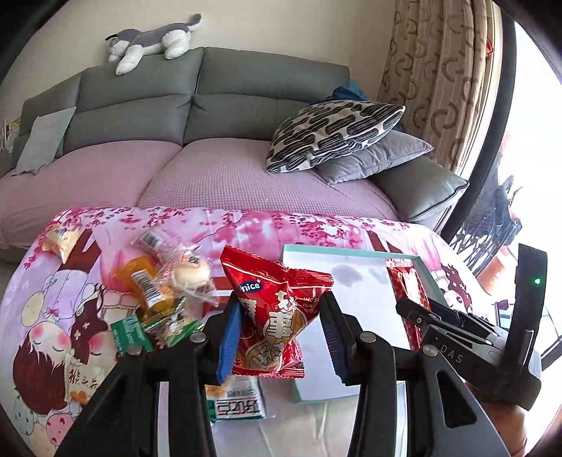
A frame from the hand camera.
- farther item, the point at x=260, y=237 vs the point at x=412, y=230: The point at x=412, y=230
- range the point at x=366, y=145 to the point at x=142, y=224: 59.3 cm
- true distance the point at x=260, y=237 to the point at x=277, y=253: 4.7 cm
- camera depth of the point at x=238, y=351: 10.7 cm
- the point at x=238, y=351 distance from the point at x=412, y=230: 56.3 cm
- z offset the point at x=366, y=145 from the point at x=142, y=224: 18.9 cm
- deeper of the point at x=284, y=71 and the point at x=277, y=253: The point at x=284, y=71
